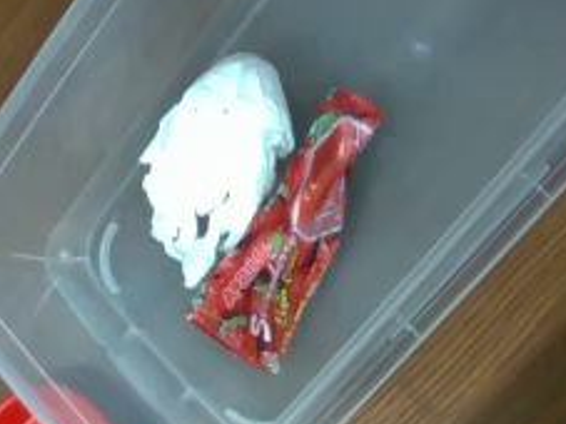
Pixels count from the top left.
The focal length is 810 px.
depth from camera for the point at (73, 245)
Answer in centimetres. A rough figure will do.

44 centimetres

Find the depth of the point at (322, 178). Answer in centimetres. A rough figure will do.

38 centimetres

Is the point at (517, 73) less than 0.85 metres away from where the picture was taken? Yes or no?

Yes

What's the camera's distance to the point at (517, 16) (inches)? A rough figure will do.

15 inches

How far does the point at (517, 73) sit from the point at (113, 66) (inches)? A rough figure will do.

7 inches

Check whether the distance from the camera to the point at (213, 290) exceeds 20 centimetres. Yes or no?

Yes

